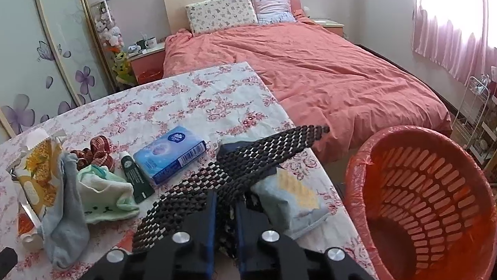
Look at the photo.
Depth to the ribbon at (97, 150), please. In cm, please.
The depth is 24.6 centimetres.
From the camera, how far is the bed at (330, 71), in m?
Somewhere near 0.960 metres.
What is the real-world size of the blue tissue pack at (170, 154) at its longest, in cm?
I'd guess 7.4 centimetres.
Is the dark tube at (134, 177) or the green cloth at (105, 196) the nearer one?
The green cloth, it seems.
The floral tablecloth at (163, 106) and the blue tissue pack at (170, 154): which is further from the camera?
The floral tablecloth is more distant.
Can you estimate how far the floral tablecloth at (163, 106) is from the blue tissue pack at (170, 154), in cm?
Roughly 15.5 centimetres in a straight line.
